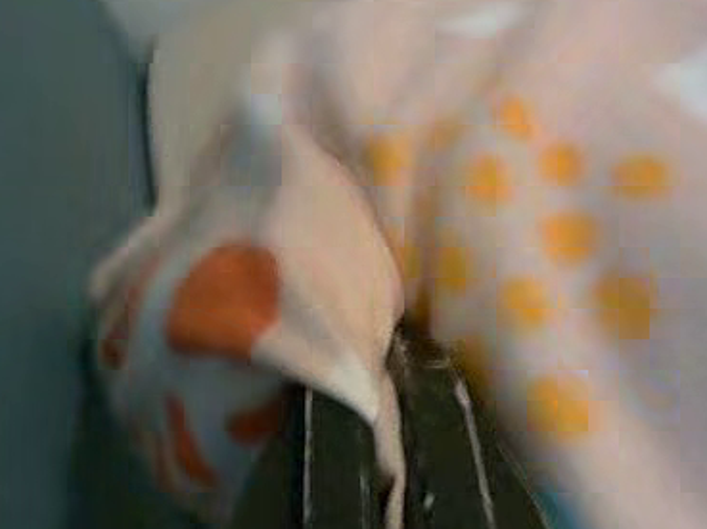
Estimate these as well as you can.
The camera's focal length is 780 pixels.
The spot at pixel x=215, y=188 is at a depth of 0.125 m.
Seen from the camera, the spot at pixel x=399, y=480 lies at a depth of 0.078 m.
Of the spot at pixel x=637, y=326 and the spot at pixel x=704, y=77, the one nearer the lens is the spot at pixel x=637, y=326.
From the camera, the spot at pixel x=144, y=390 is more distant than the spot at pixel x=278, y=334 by 0.021 m.
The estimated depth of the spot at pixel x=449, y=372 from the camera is 0.087 m.
